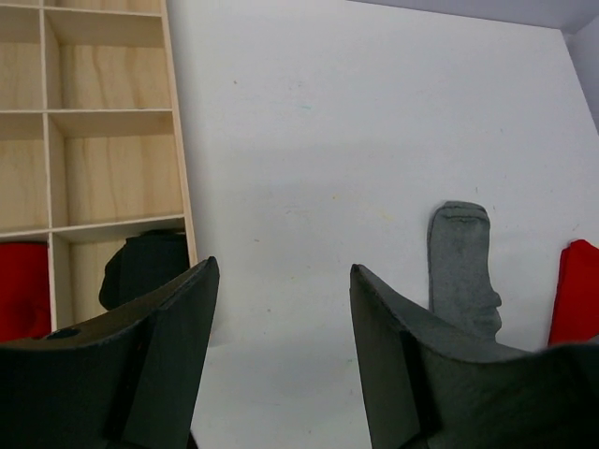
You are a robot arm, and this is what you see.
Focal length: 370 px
- Can you tell how far the point at 504,67 is from the camera, in inches? Answer in a sentence.
- I'd estimate 22.9 inches.
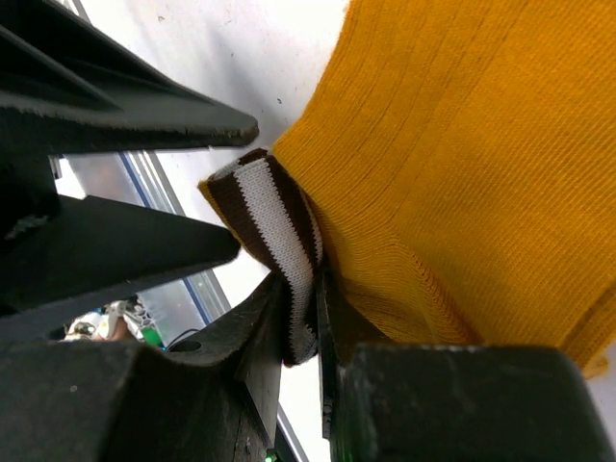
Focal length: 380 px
- Can you tell how far the point at 320,318 is from the camera, in inches? Answer in a sentence.
- I'd estimate 3.8 inches.
